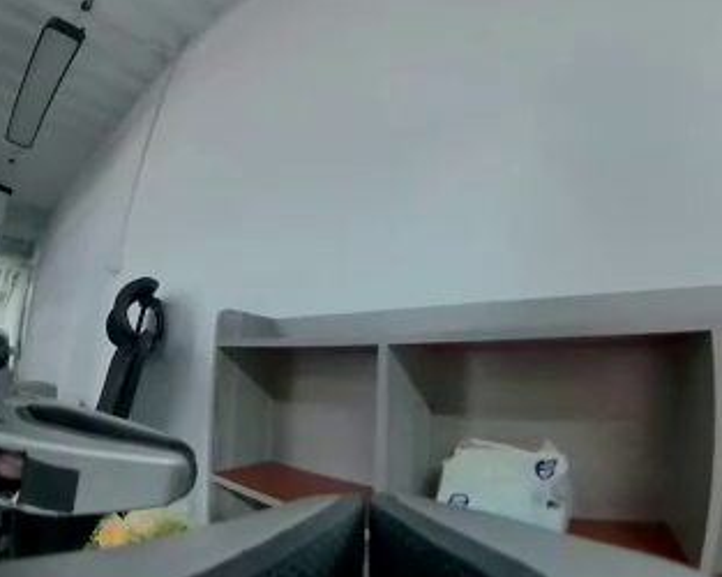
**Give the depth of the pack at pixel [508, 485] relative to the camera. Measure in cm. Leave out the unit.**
30.4

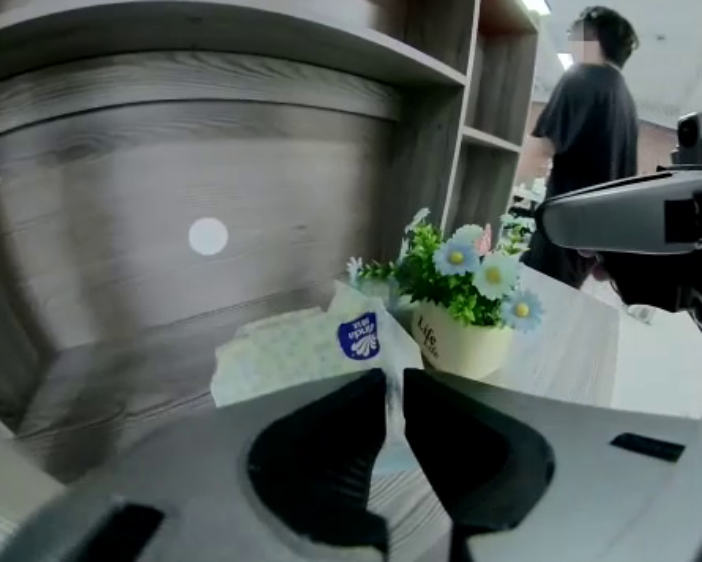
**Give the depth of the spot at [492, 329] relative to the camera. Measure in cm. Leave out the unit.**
20.1

